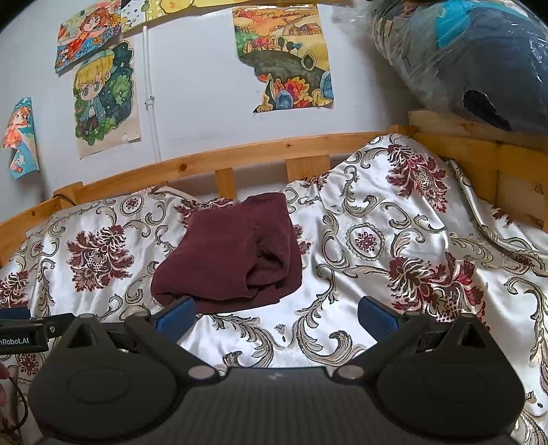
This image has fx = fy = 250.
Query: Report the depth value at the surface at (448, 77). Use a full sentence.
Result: In this image, the depth of the surface at (448, 77) is roughly 327 mm.
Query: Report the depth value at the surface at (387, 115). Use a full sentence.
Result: In this image, the depth of the surface at (387, 115) is roughly 678 mm.
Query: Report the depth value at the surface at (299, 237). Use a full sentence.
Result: In this image, the depth of the surface at (299, 237) is roughly 451 mm.
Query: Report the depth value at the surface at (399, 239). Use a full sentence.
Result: In this image, the depth of the surface at (399, 239) is roughly 373 mm.
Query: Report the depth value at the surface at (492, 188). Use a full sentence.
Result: In this image, the depth of the surface at (492, 188) is roughly 367 mm.
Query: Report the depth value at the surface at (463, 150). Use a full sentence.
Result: In this image, the depth of the surface at (463, 150) is roughly 422 mm.
